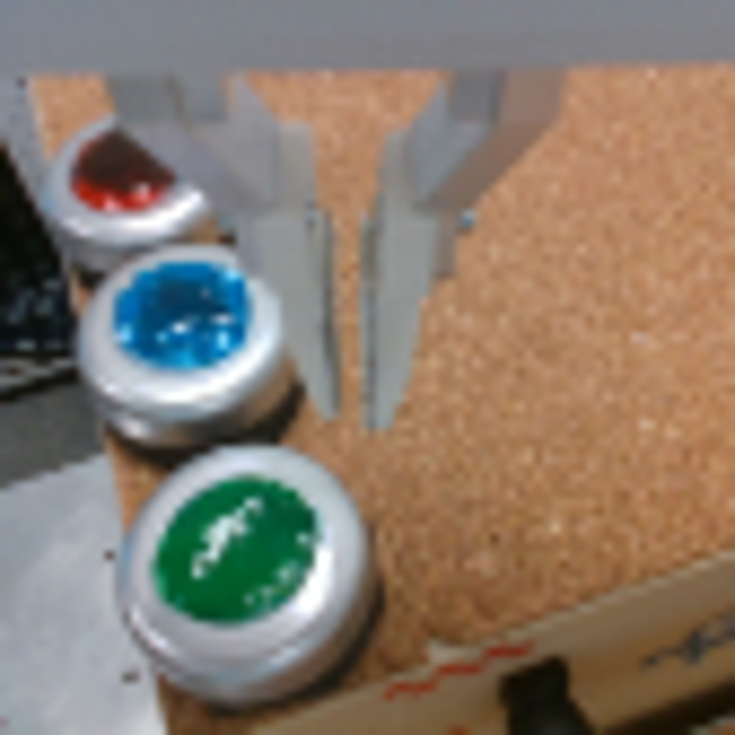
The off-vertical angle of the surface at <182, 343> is 78°.
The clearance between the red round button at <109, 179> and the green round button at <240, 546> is 11.2 cm.
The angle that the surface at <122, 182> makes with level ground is 8°.
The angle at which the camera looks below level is 55°.
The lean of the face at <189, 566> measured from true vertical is 76°.
